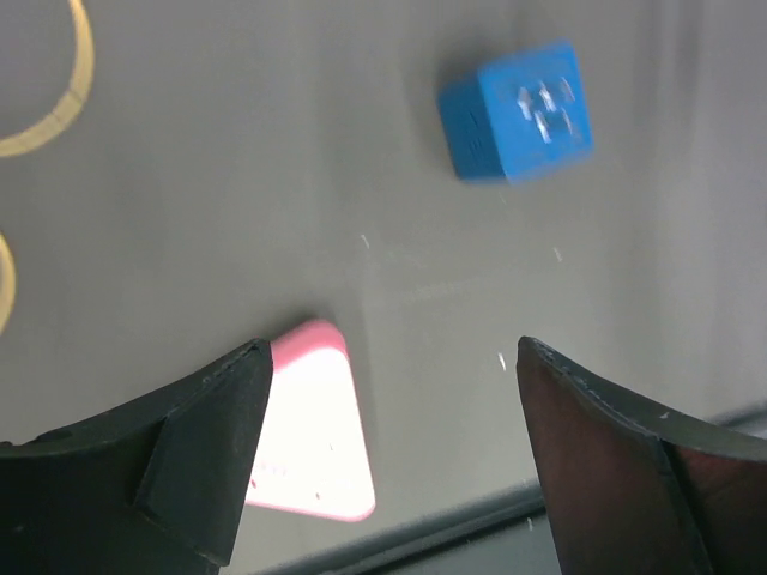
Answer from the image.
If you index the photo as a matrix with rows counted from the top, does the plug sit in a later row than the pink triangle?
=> No
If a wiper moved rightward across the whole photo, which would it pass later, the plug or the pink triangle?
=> The plug
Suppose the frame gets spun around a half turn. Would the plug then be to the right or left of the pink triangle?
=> Left
